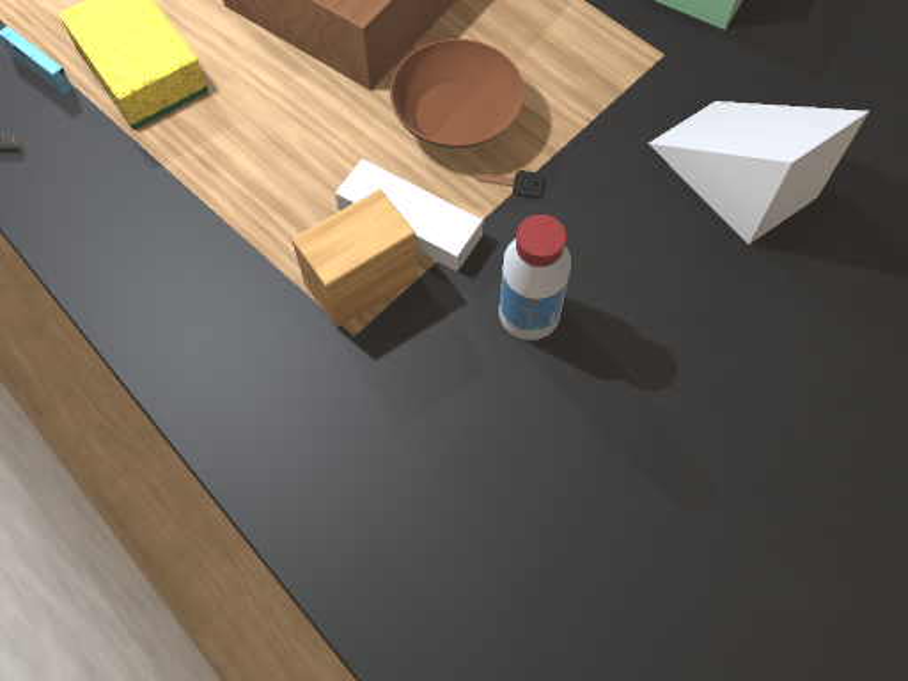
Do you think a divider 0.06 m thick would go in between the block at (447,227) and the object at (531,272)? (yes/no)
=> No.
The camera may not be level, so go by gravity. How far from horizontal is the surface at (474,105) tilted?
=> 0 degrees.
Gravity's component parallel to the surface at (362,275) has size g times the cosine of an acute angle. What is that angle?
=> 1 degree.
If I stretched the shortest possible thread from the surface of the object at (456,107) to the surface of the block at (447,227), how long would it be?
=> 0.03 m.
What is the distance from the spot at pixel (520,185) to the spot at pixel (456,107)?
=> 0.09 m.
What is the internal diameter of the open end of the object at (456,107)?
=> 0.10 m.
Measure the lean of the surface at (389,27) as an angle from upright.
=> 0 degrees.
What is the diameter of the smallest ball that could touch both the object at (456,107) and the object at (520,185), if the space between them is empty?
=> 0.02 m.
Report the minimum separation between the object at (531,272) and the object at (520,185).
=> 0.07 m.
